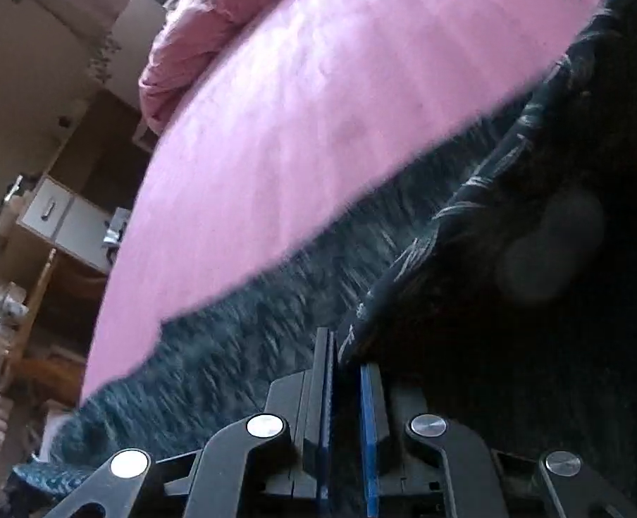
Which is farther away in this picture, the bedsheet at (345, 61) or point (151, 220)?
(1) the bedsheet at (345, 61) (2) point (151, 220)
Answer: (2) point (151, 220)
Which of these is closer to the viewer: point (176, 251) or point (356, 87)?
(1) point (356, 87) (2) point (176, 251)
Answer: (1) point (356, 87)
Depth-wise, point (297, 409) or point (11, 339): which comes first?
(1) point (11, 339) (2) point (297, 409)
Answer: (2) point (297, 409)
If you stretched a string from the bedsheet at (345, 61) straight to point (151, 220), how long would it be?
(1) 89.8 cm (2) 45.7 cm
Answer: (2) 45.7 cm
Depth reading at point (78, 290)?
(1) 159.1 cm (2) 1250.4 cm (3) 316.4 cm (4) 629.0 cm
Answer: (1) 159.1 cm
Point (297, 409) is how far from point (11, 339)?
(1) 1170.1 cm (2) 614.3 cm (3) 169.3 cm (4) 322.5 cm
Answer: (3) 169.3 cm
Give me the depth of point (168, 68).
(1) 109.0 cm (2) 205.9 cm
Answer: (1) 109.0 cm
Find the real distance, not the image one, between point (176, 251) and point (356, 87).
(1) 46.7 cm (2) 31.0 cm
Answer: (2) 31.0 cm
